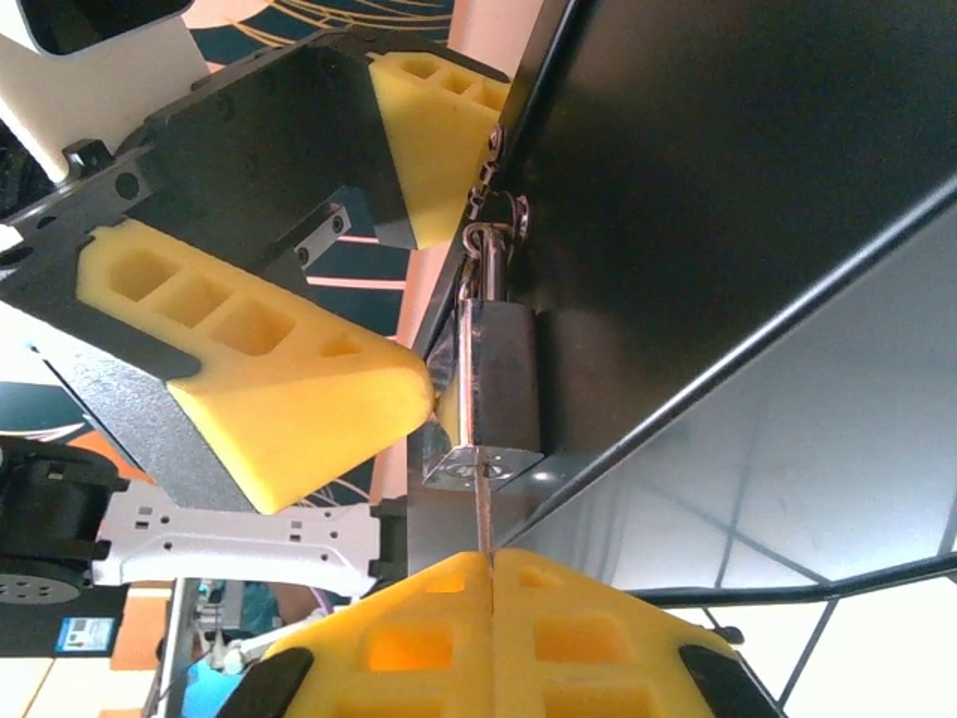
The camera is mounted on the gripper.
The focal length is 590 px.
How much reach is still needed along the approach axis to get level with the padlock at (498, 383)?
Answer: ~2.6 centimetres
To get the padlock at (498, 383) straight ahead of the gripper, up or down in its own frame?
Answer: up
